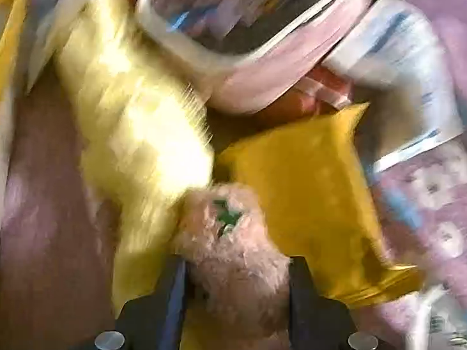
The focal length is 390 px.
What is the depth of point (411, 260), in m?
0.15
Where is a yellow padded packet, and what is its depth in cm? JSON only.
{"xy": [303, 170], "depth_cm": 14.1}
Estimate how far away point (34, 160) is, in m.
0.17
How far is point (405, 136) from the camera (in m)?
0.17
